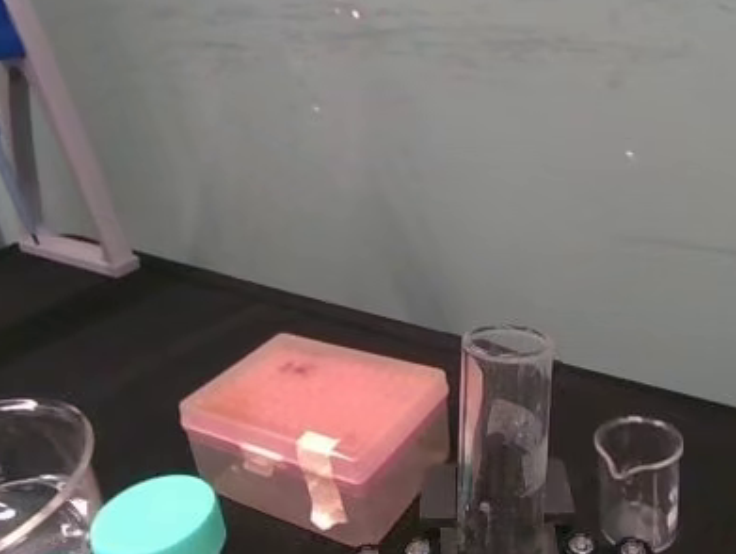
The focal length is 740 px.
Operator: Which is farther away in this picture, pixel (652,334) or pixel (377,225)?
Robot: Pixel (377,225) lies farther out.
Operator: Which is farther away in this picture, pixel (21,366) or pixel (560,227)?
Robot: Pixel (560,227) lies farther out.
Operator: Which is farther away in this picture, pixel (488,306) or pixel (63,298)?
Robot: Pixel (488,306) lies farther out.
